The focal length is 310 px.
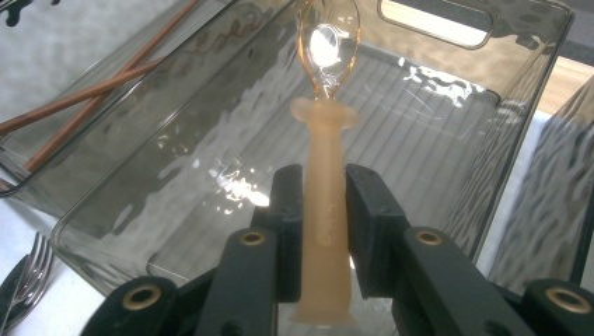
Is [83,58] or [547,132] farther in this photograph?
[83,58]

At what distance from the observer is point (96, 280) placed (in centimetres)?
12.0

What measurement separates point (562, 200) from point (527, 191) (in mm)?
53

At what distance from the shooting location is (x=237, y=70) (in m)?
0.189

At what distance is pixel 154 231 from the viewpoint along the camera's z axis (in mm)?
189

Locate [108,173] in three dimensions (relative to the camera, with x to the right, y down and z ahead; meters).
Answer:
(-0.088, 0.002, 0.142)

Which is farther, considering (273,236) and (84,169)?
(84,169)

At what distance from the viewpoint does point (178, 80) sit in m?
0.189

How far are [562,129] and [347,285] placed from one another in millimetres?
196

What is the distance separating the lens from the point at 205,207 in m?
0.211

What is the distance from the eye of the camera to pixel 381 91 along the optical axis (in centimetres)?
25.1

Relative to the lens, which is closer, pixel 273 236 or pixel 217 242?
pixel 273 236

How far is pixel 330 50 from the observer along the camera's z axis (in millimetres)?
124

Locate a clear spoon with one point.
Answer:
(323, 161)

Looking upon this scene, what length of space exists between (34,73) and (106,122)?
158mm

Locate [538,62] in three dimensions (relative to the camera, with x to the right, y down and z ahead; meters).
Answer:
(0.148, -0.065, 0.184)

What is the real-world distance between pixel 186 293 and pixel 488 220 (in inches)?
4.53

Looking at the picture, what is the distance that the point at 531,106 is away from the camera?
14.4 cm
